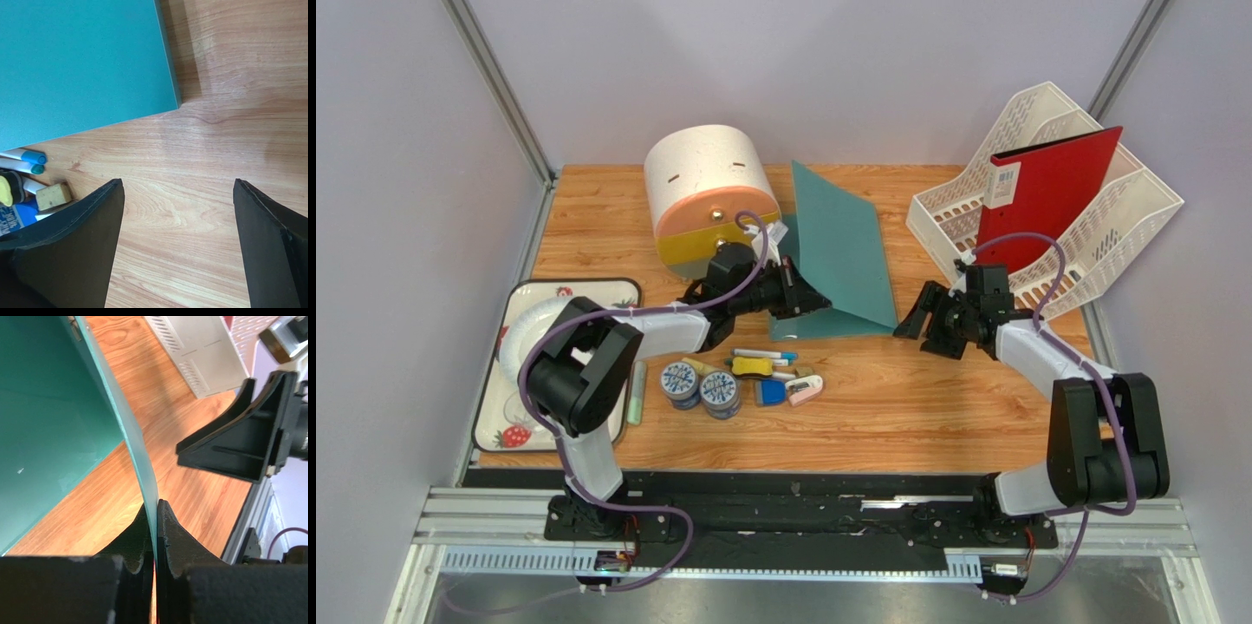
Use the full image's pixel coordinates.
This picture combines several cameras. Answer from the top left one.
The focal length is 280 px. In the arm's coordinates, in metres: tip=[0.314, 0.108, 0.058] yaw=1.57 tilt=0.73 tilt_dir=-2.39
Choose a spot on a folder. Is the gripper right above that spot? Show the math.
Folder: pixel (37, 64)
Going straight down, the gripper lands at: (212, 157)
Offset right in the image ≈ -0.081 m
Offset up in the image ≈ 0.061 m
Image right, in the arm's axes = (cos(yaw), sin(yaw)) = (cos(1.57), sin(1.57)) = (0.001, 1.000)
Image up, in the arm's axes = (-sin(yaw), cos(yaw)) = (-1.000, 0.001)
Move = offset right × image right + offset up × image up = -0.081 × (0.001, 1.000) + 0.061 × (-1.000, 0.001) = (-0.061, -0.081) m
Goal = tip + move = (0.314, 0.108) + (-0.061, -0.081) = (0.253, 0.027) m
Length of the move = √((-0.061)² + (-0.081)²) = 0.101 m
Lined up (within 0.02 m)? 0.101 ≥ 0.02, so no
